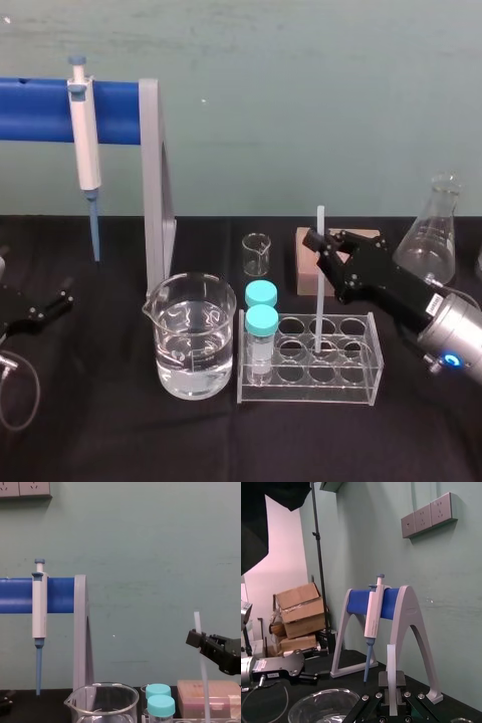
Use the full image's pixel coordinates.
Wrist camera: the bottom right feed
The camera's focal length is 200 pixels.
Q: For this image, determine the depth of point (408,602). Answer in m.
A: Roughly 0.390 m.
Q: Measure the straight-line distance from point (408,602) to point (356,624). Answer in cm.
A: Roughly 117.4 cm.
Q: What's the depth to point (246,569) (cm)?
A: Roughly 119.5 cm.
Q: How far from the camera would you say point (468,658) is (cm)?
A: Roughly 68.1 cm.
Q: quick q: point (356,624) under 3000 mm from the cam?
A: Yes.
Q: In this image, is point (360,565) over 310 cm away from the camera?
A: No.
